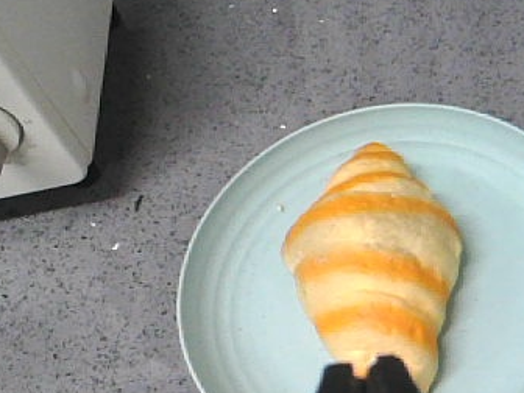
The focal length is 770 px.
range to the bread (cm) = 33.3
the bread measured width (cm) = 8.1
